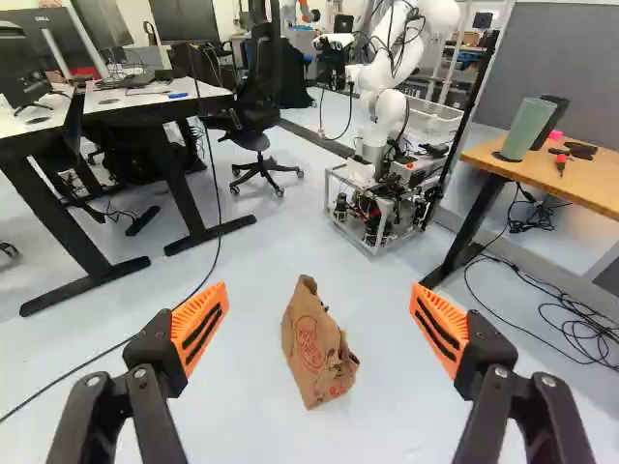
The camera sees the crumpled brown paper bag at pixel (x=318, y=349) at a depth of 79 centimeters.
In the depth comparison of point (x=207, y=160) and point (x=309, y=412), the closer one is point (x=309, y=412).
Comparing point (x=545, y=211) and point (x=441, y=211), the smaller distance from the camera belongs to point (x=545, y=211).
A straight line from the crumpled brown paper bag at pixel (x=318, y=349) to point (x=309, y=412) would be 24 centimeters long.
